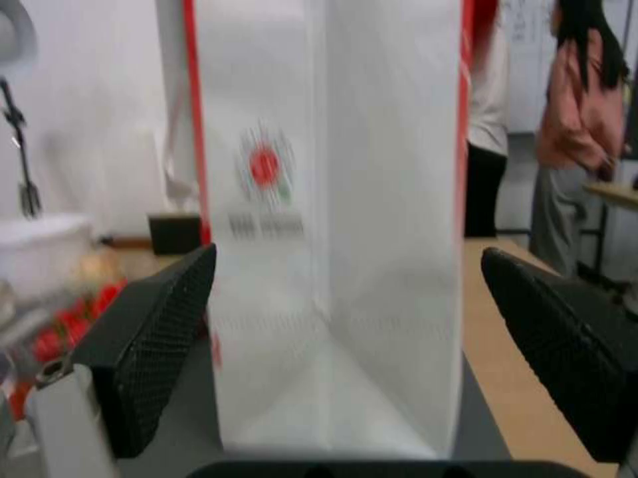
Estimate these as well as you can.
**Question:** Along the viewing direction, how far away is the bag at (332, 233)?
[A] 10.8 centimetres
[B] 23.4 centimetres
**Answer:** B

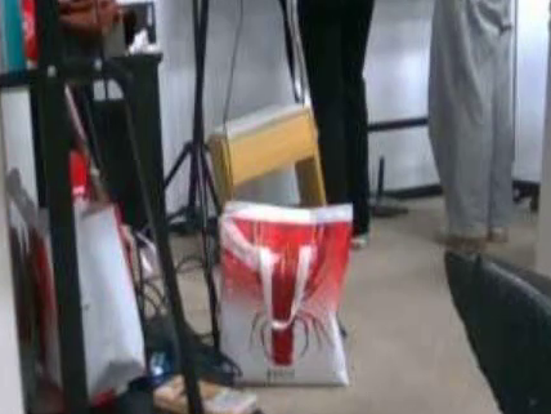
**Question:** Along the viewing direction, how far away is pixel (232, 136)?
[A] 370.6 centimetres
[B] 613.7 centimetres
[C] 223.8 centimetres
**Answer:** C

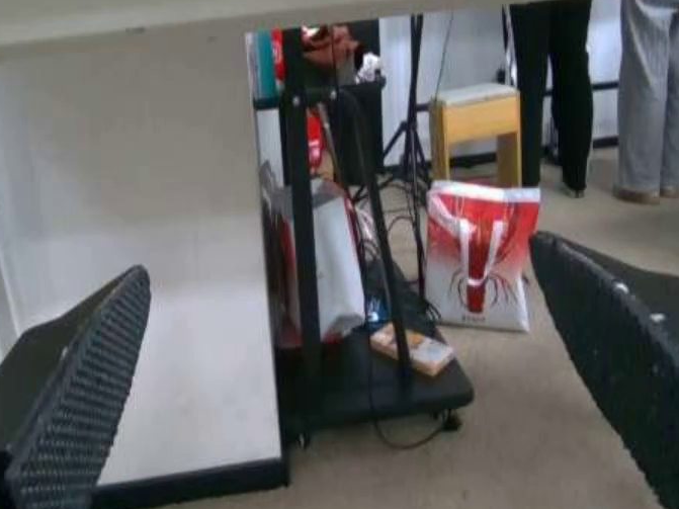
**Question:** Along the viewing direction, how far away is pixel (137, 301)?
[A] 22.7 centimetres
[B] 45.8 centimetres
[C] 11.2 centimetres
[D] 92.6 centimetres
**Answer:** C

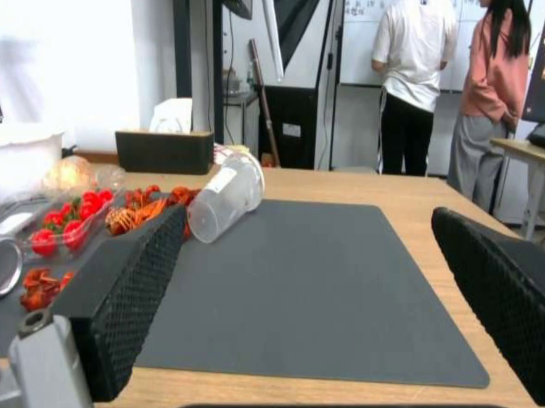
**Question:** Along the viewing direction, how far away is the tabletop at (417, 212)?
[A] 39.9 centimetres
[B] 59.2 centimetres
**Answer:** B

